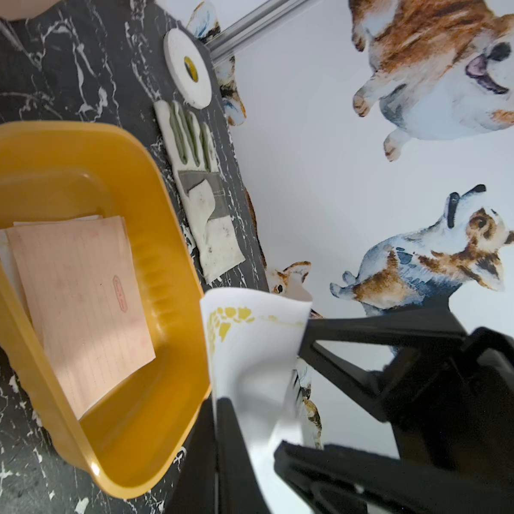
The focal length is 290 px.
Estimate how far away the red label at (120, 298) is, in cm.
24.4
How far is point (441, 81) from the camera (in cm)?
48.6
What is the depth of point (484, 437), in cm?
11.2
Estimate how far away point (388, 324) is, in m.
0.136
